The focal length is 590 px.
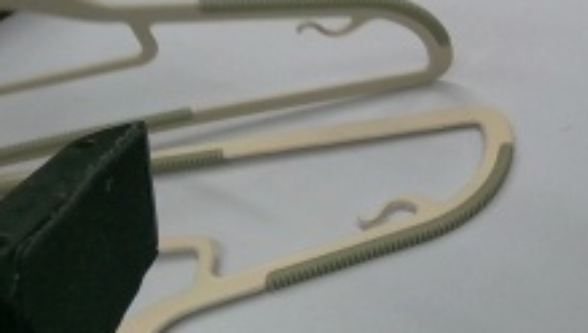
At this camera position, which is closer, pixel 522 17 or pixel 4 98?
pixel 522 17

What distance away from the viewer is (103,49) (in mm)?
399

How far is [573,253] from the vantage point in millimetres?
207

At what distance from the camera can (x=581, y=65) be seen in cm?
27.8

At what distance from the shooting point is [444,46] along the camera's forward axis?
0.286m

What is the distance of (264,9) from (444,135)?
0.338 ft

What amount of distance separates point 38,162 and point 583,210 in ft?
0.882

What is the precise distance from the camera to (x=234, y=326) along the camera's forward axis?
0.221 meters

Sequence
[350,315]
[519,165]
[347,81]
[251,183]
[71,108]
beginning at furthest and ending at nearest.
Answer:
1. [71,108]
2. [347,81]
3. [251,183]
4. [519,165]
5. [350,315]

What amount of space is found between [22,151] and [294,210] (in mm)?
166

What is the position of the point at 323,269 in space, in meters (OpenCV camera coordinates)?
(0.012, 0.039, 0.227)

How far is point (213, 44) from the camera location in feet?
1.225

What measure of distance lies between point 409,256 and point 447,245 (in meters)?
0.015

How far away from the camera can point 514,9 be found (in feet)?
1.071

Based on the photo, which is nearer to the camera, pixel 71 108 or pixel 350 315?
pixel 350 315

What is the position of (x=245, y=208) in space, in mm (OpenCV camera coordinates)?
(-21, 18, 262)

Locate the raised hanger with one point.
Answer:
(315,4)

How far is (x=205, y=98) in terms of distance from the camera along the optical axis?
0.331m
